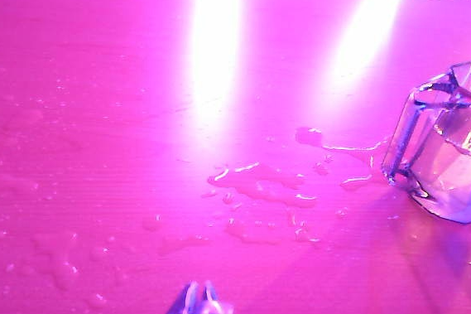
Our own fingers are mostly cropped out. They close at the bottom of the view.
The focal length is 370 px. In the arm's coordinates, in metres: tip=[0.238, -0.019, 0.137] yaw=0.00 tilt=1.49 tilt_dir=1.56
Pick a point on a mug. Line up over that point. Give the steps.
Mug: pixel (439, 157)
Going straight down, the gripper lands: below the image
Gap right in the image ≈ 0.160 m
Gap up in the image ≈ 0.167 m
Image right, in the arm's axes = (cos(yaw), sin(yaw)) = (cos(0.00), sin(0.00)) = (1.000, 0.000)
Image up, in the arm's axes = (-sin(yaw), cos(yaw)) = (0.000, 1.000)
Move = gap right × image right + gap up × image up = 0.160 × (1.000, 0.000) + 0.167 × (0.000, 1.000) = (0.160, 0.167) m
Target = tip + move = (0.238, -0.019) + (0.160, 0.167) = (0.398, 0.148) m
Length of the move = √(0.160² + 0.167²) = 0.231 m
Already lined up (within 0.02 m)? 0.231 ≥ 0.02, so no
